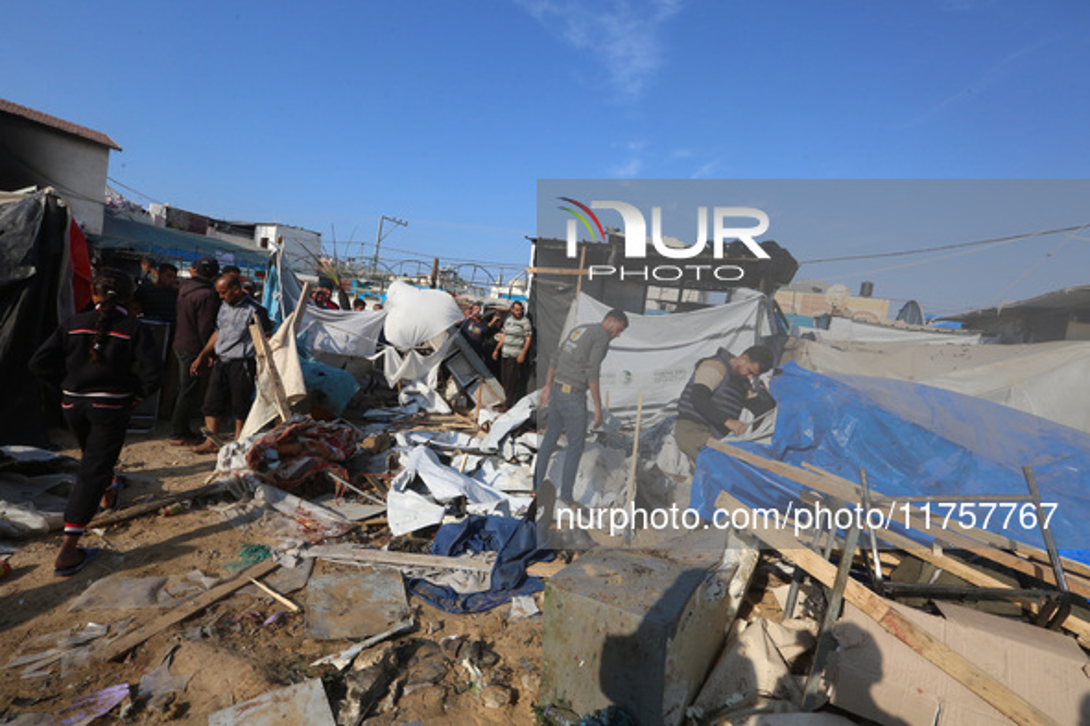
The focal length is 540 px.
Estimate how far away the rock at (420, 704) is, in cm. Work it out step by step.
Edge pixels: (399, 702), (445, 702)
Physical size ≈ 19.9 cm
Size in pixels = 445 − 399 = 46 px
Depth = focal length × physical size ÷ size in pixels = 540 × 19.9 ÷ 46 = 233.6 cm
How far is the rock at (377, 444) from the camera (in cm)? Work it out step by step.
Edge pixels: (358, 445), (391, 440)
Physical size ≈ 34.0 cm
Size in pixels = √((391 − 358)² + (445 − 440)²) = 33 px
Depth = focal length × physical size ÷ size in pixels = 540 × 34.0 ÷ 33 = 556.4 cm
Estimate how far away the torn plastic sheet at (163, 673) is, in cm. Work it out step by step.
Edge pixels: (137, 688), (179, 647)
Physical size ≈ 25.2 cm
Size in pixels = √((179 − 137)² + (688 − 647)²) = 59 px
Depth = focal length × physical size ÷ size in pixels = 540 × 25.2 ÷ 59 = 230.6 cm
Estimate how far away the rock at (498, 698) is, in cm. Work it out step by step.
Edge pixels: (480, 696), (513, 696)
Physical size ≈ 15.0 cm
Size in pixels = 513 − 480 = 33 px
Depth = focal length × physical size ÷ size in pixels = 540 × 15.0 ÷ 33 = 245.5 cm
